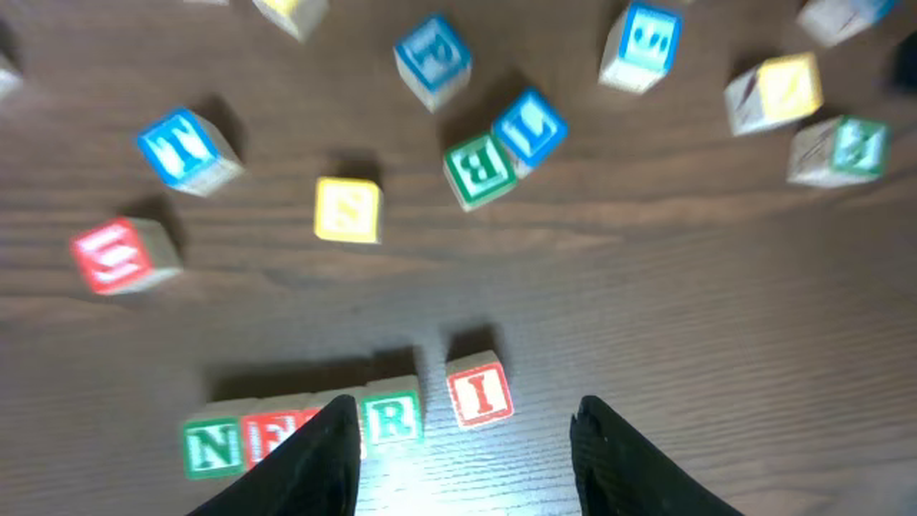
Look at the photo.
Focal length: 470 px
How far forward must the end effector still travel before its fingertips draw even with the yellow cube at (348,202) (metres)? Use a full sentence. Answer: The forward offset of the yellow cube at (348,202) from the gripper's fingertips along the gripper's axis is 0.156 m.
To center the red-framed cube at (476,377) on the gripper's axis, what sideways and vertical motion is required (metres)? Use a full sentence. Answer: The gripper should go 0.008 m to the right and 0.091 m down.
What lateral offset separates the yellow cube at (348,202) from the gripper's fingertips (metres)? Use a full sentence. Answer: I need to move sideways to line up with the yellow cube at (348,202), and the move is 0.057 m to the left.
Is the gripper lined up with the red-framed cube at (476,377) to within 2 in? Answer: No.
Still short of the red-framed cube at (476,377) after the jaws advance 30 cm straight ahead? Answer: No.
